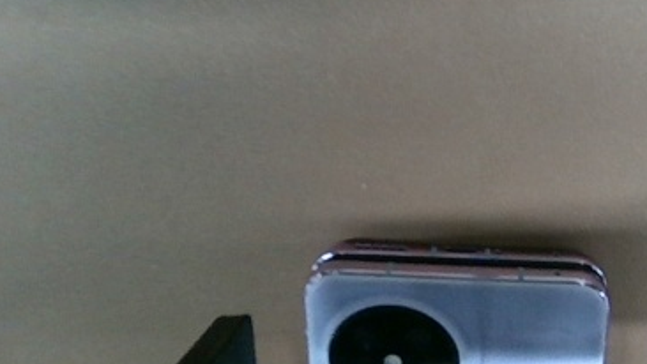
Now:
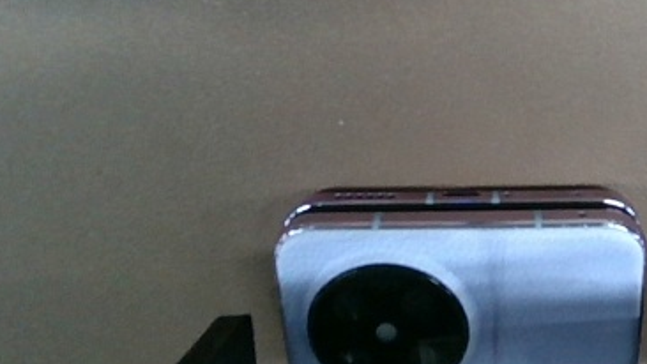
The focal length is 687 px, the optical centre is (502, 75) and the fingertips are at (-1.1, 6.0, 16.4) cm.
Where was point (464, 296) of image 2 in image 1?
[457, 335]
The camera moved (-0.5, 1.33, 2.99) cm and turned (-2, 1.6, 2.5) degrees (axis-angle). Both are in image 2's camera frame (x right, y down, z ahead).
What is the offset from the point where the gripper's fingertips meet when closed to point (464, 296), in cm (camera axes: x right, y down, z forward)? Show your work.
In image 1: (457, 335)
Lens distortion: small
Without the rotation = (457, 335) rotated by (2, -1.6, -2.5) degrees = (449, 311)
Shift in x = 449 - 464 = -15 px
Pixels from centre = 449 - 502 = -53 px
Depth = (focal length * move right - pixels from centre * move ahead) / shift = (687 * (-0.5) - (-53) * 2.99) / (-15) = (-343.5 - (-158.47)) / (-15) = -185.03 / (-15) = 12.3 cm
Right of the camera = (x - centre x) * depth / focal length = (464 - 502) * 12.3 / 687 = -0.7 cm
Down from the camera = (y - centre y) * depth / focal length = (296 - 75) * 12.3 / 687 = 4.0 cm
Offset = (right, down, depth) - fingertips = (-0.7, 4.0, 12.3) - (-1.1, 6.0, 16.4) = (0.4, -2.0, -4.1) cm
If I closed now, would that point be between the fingertips? no
